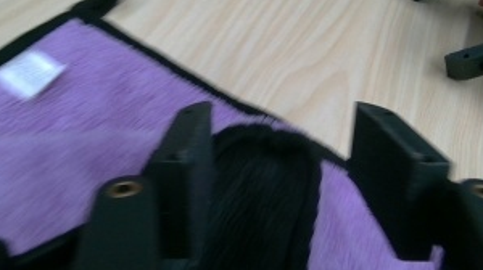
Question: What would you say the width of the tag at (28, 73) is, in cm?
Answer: 2.3 cm

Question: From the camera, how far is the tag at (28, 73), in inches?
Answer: 6.4 in

